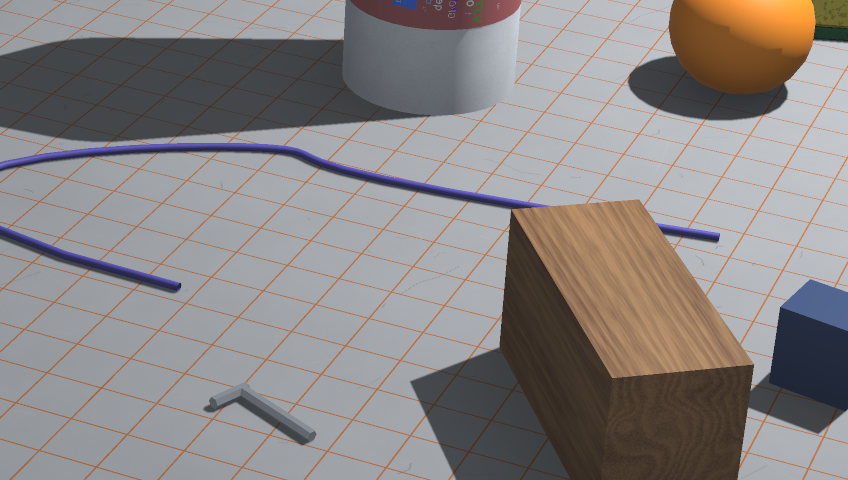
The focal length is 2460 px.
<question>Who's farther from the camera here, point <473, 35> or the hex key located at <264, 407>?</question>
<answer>point <473, 35></answer>
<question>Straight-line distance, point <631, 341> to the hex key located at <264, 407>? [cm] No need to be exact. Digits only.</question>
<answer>13</answer>
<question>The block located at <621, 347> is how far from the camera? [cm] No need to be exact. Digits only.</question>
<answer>79</answer>
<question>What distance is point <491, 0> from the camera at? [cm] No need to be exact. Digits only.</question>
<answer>103</answer>
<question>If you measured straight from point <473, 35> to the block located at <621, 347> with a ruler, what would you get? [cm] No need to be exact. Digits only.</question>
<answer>28</answer>
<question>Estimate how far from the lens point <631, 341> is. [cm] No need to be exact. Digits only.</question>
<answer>79</answer>
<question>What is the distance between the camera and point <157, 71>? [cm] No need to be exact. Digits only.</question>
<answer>107</answer>
